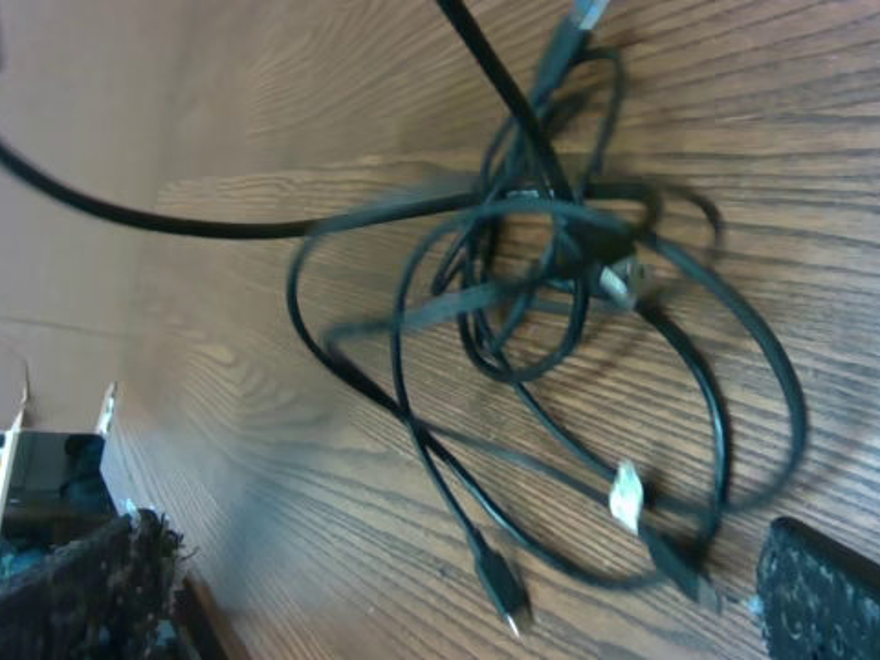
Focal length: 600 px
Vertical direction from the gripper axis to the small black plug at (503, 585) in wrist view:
down
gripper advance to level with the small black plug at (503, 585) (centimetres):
10
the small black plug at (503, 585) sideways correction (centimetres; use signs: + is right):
1
